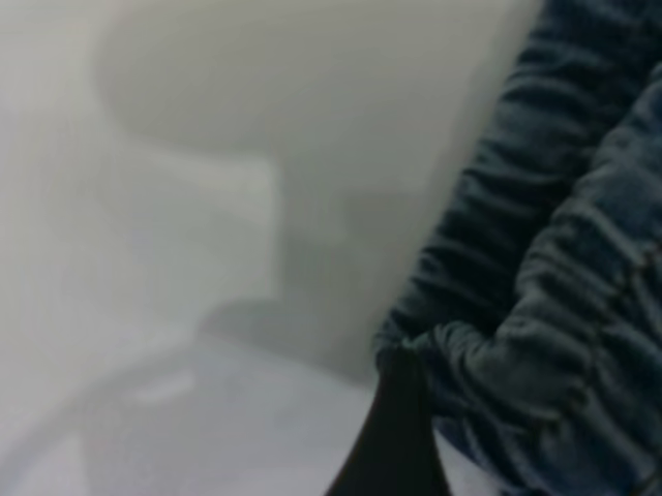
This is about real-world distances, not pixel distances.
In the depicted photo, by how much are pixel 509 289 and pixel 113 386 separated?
0.079 meters

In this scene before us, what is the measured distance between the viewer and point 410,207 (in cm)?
12.7

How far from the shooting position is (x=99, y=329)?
0.124 m

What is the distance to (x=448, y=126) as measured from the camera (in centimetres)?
12.6

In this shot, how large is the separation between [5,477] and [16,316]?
0.033m

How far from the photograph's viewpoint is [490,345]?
105 mm

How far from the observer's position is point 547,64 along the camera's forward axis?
4.63 inches

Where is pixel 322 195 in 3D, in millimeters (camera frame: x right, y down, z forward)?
(-3, -12, 125)

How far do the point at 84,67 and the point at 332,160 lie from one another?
48 millimetres

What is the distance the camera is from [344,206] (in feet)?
0.413

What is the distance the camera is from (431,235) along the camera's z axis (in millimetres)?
124

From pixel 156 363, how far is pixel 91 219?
31mm

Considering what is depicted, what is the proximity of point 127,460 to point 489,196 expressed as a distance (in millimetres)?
89

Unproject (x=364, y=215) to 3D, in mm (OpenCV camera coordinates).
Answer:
(5, -8, 127)

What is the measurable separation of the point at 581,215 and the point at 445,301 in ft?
0.094

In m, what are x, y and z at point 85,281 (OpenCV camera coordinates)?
(-0.048, 0.005, 0.122)

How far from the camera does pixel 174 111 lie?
0.119m

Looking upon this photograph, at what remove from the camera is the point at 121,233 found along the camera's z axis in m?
0.121
